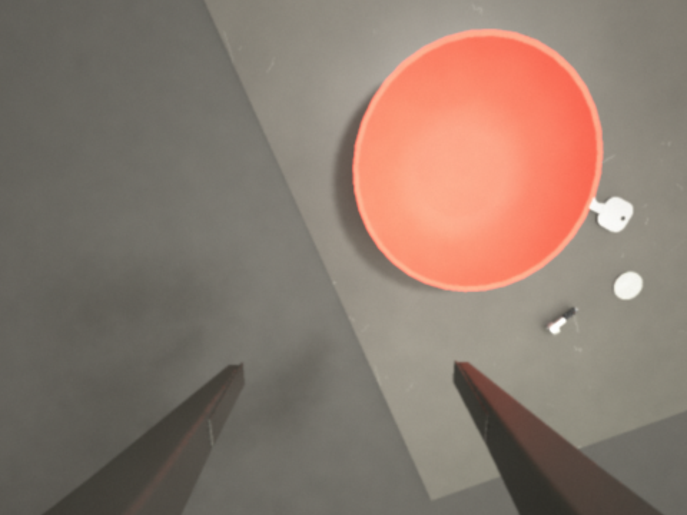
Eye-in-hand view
Tell me which of the bolt at pixel <560, 321> and the surface at <392, 96> is more distant from the lens.
The bolt at pixel <560, 321>
Tell me which of the surface at <450, 498> and the bowl at pixel <477, 160> is more distant from the lens.
The surface at <450, 498>
From where this photo was taken, how far away is the key at pixel <611, 213>?
Approx. 0.29 m
From the camera's point of view, which is nearer: the surface at <643, 448> or the surface at <369, 20>?
The surface at <369, 20>
